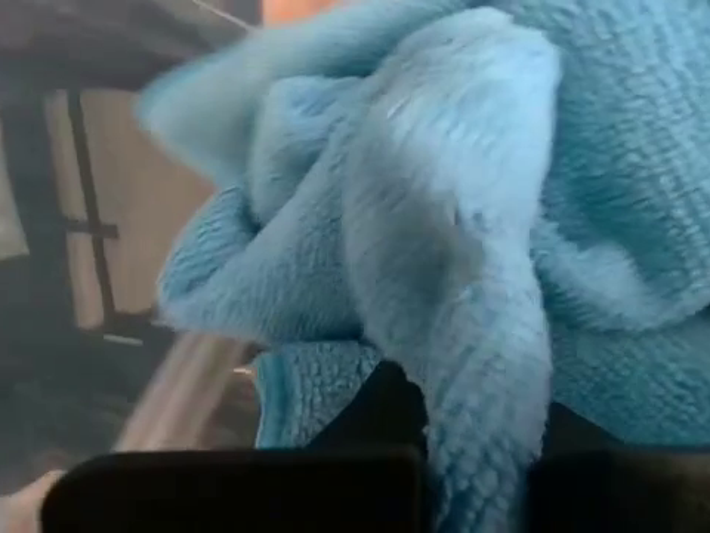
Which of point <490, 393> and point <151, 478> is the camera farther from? Point <490, 393>
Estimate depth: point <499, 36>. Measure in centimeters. Approx. 8.3 cm
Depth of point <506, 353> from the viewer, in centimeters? Approx. 6.7 cm
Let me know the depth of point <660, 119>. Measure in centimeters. Approx. 8.0 cm
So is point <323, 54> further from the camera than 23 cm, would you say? No
